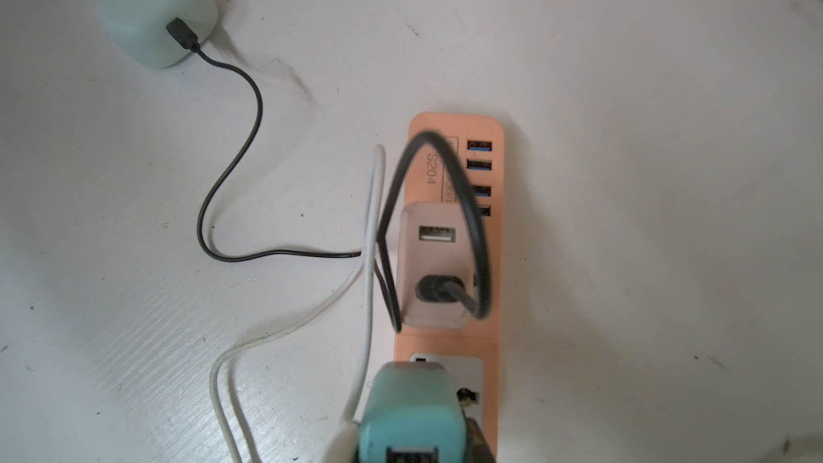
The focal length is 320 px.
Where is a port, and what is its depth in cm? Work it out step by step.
Pixel: (400, 457)
Edges: (386, 456), (438, 456)
Apparent size = 438 − 386 = 52 px
Real size ≈ 1.3 cm
Distance from the camera = focal length × real size ÷ apparent size = 320 × 1.3 ÷ 52 = 8.0 cm
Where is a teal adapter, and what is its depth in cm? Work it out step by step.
Pixel: (413, 427)
Edges: (358, 457), (464, 457)
Apparent size = 464 − 358 = 106 px
Real size ≈ 2.6 cm
Distance from the camera = focal length × real size ÷ apparent size = 320 × 2.6 ÷ 106 = 7.8 cm
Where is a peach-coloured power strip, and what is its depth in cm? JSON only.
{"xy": [474, 341], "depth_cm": 15.1}
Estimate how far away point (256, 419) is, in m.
0.173
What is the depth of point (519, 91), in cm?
20.5
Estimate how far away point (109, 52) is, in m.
0.199
